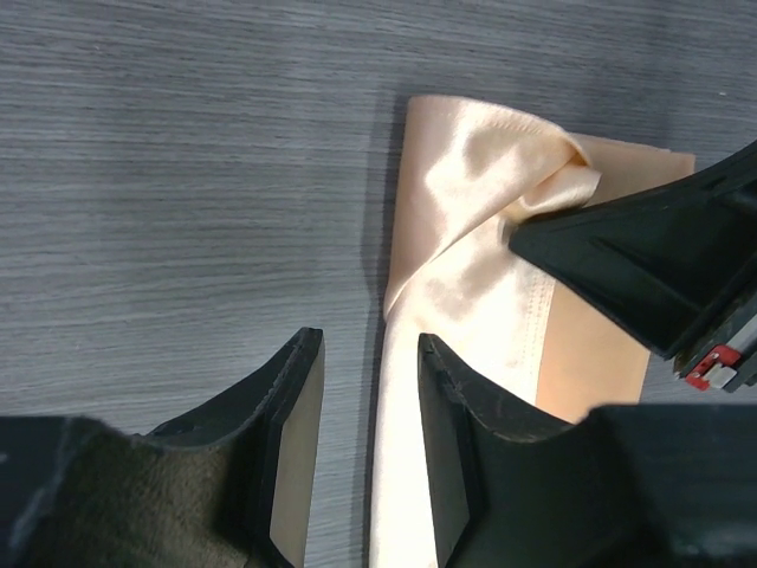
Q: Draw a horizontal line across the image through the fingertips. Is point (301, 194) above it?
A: Yep.
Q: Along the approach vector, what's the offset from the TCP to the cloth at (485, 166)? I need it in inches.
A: Still 2.7 inches.
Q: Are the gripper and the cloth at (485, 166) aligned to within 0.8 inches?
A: nope
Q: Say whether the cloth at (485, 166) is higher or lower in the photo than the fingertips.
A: The cloth at (485, 166) is higher in the photo.
